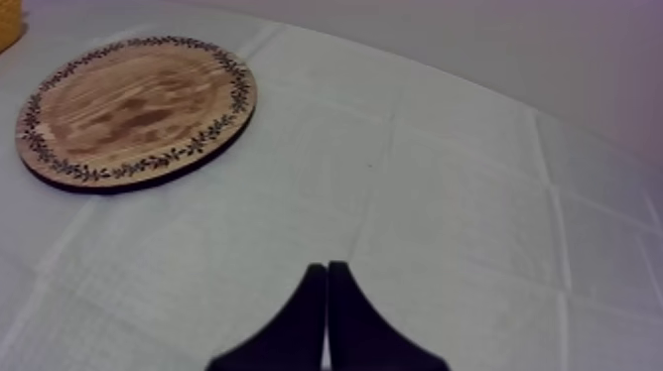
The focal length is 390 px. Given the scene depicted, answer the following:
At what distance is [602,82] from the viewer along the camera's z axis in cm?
53.3

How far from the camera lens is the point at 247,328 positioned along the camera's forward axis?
0.253m

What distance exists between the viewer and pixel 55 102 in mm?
361

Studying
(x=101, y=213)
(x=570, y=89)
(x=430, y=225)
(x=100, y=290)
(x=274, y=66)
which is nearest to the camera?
(x=100, y=290)

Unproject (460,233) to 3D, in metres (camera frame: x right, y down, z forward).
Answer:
(0.125, 0.047, 0.360)

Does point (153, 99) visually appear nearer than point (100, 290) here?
No

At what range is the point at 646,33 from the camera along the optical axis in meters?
0.468

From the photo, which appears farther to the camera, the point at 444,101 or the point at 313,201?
the point at 444,101

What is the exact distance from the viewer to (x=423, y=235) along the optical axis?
349 mm

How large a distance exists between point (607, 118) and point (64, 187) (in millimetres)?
800

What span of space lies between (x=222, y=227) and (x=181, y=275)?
5.7 cm

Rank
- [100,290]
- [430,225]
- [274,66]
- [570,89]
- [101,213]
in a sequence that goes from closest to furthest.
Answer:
1. [100,290]
2. [101,213]
3. [430,225]
4. [274,66]
5. [570,89]

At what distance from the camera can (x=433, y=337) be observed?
27.7cm

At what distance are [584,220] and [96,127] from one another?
1.904ft

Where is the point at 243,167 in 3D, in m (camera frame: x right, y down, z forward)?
(-0.084, -0.018, 0.365)

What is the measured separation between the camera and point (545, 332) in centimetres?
29.3

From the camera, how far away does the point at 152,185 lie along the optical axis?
0.325 m

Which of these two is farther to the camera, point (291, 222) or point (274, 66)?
point (274, 66)

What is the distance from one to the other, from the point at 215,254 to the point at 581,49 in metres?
0.622

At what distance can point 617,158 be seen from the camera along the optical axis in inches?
21.34

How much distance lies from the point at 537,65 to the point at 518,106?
8.0cm

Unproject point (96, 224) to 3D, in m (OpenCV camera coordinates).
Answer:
(-0.200, 0.033, 0.283)

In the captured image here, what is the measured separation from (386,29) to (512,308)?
46.1 centimetres
